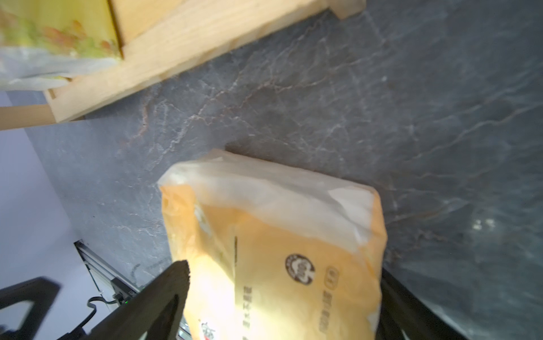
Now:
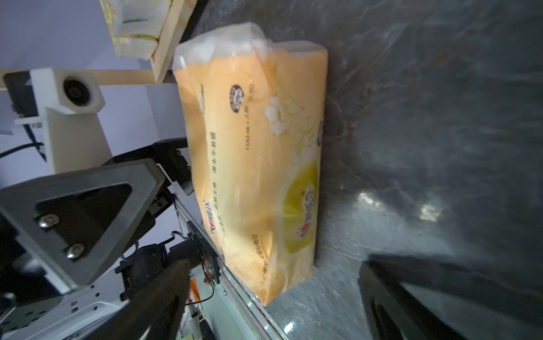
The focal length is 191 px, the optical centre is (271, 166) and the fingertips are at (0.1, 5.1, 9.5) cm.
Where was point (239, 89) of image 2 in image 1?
[305, 260]
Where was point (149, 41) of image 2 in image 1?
[55, 80]
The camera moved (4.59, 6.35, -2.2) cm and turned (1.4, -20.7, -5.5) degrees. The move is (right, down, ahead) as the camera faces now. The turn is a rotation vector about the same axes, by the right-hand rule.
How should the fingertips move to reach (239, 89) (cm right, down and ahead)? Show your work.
In image 1: (305, 260)
Lens distortion: small
With the camera's turn undone = (305, 260) rotated by (-1.4, 20.7, 5.5) degrees = (374, 286)
Disparity in y = 286 - 89 = 197 px
Pixels from centre = 286 - 166 = 120 px
Depth = (focal length * move down - pixels from centre * move ahead) / disparity = (191 * 6.35 - 120 * (-2.2)) / 197 = (1212.85 - (-264)) / 197 = 1476.85 / 197 = 7.5 cm
Right of the camera ~ -1.3 cm
Down from the camera ~ -2.8 cm
From the fingertips = (right, down, depth) - fingertips = (-1.3, -2.8, 7.5) - (0.1, 5.1, 9.5) = (-1.4, -7.9, -2.0) cm
Between the fingers? no
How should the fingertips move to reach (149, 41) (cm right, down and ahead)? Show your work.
In image 1: (55, 80)
Lens distortion: small, but non-square pixels can throw off triangulation
Depth by eye ~ 22.3 cm
Right of the camera ~ -14.4 cm
Down from the camera ~ -13.6 cm
From the fingertips = (right, down, depth) - fingertips = (-14.4, -13.6, 22.3) - (0.1, 5.1, 9.5) = (-14.5, -18.7, 12.8) cm
Between the fingers? no
